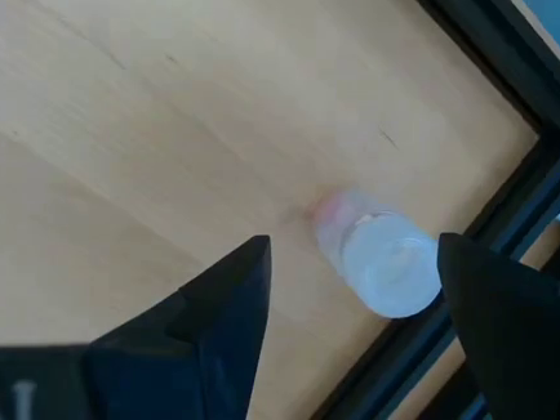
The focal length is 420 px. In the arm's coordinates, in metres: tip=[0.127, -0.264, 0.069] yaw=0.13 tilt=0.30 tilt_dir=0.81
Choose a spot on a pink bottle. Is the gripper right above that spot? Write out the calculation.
Pink bottle: at (383, 255)
Spot straight below the gripper: (294, 200)
Error right in the image ~ 0.019 m
Error up in the image ~ -0.009 m
Image right, in the arm's axes = (cos(yaw), sin(yaw)) = (cos(0.13), sin(0.13)) = (0.992, 0.130)
Image up, in the arm's axes = (-sin(yaw), cos(yaw)) = (-0.130, 0.992)
Move = error right * image right + error up * image up = 0.019 * (0.992, 0.130) + (-0.009) * (-0.130, 0.992) = (0.020, -0.006) m
Target = tip + move = (0.127, -0.264) + (0.020, -0.006) = (0.147, -0.270) m
Distance to move = sqrt(0.020**2 + (-0.006)**2) = 0.021 m
Lined up (within 0.02 m)? 0.021 >= 0.02, so no
